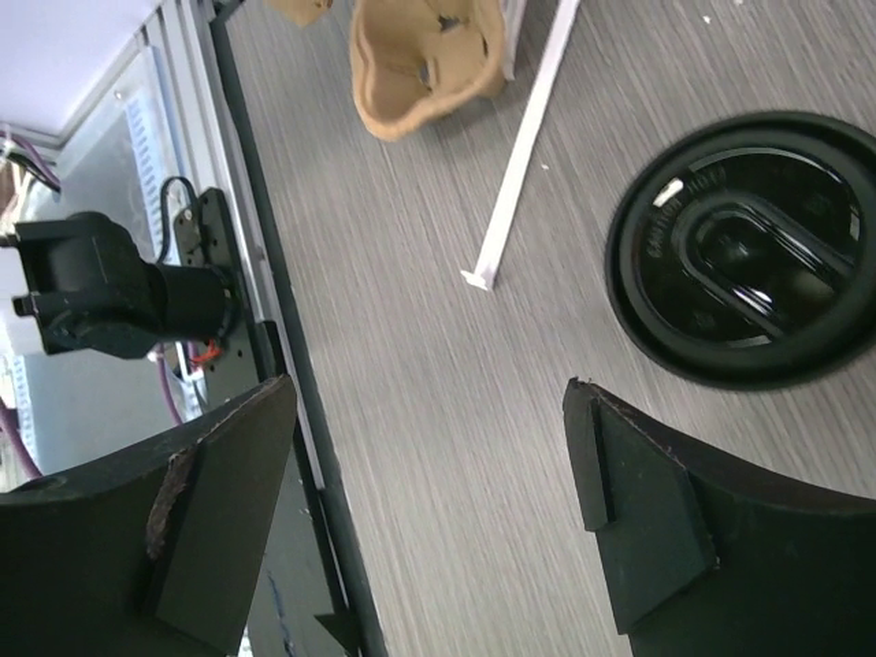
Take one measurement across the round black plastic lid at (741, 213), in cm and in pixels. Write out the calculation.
Real span ≈ 8.3 cm
Edges: (741, 117), (741, 388)
Span in pixels = 388 − 117 = 271 px
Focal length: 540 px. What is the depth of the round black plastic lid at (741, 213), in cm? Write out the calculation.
Distance = focal length × real span / span in pixels = 540 × 8.3 / 271 = 16.5 cm
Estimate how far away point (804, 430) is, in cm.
23.5
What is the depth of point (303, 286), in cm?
41.0
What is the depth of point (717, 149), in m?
0.16
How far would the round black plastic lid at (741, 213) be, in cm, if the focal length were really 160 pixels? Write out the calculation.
Distance = focal length × real span / span in pixels = 160 × 8.3 / 271 = 4.9 cm
